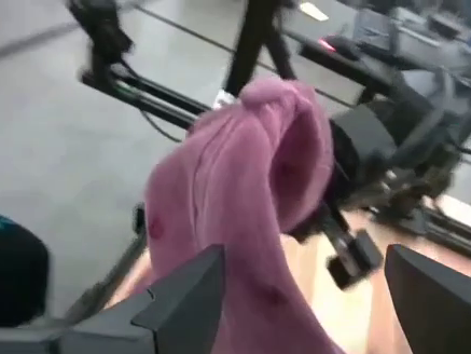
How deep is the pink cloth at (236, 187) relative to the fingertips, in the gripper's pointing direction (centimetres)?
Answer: 1.3 centimetres
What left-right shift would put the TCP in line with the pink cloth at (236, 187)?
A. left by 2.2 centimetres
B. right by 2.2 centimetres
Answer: A. left by 2.2 centimetres
